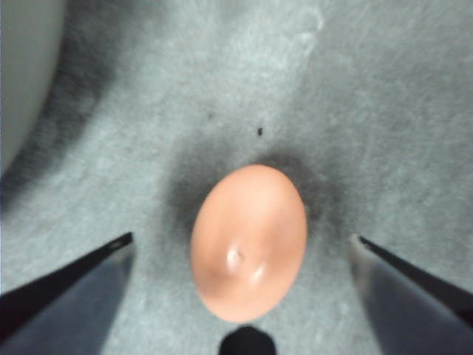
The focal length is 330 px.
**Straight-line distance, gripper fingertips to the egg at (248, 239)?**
1.7 centimetres

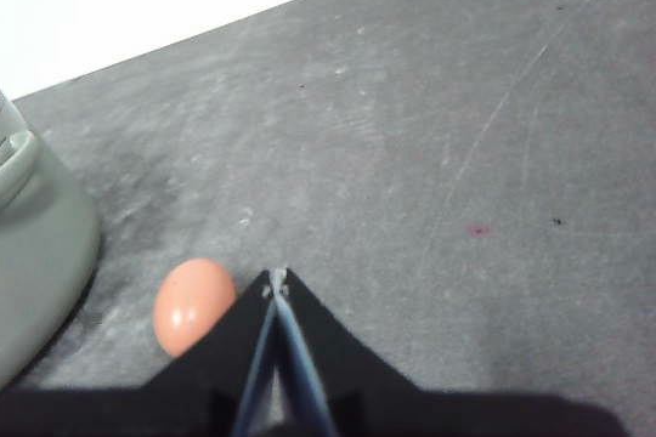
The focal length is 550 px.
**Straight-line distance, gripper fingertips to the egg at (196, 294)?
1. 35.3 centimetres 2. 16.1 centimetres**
2

